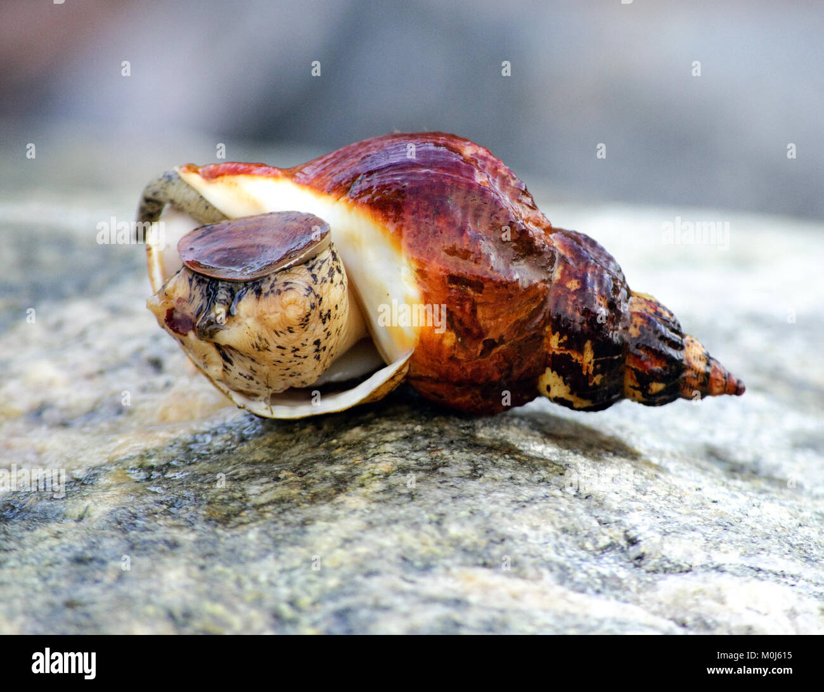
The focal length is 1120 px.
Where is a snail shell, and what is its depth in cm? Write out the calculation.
Location: (414, 272)
Opposite edges: (150, 236), (743, 388)
Size in the image = √((743 - 150)² + (388 - 236)²) = 612 px
Physical size ≈ 7.6 cm
Distance from the camera = focal length × physical size / size in the image = 1120 × 7.6 / 612 = 13.9 cm
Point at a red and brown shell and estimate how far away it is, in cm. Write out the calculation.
Location: (499, 281)
Opposite edges: (186, 165), (741, 392)
Size in the image = √((741 - 186)² + (392 - 165)²) = 600 px
Physical size ≈ 7.5 cm
Distance from the camera = focal length × physical size / size in the image = 1120 × 7.5 / 600 = 14.0 cm
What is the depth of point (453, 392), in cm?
14.1
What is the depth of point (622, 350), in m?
0.144
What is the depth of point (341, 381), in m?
0.147
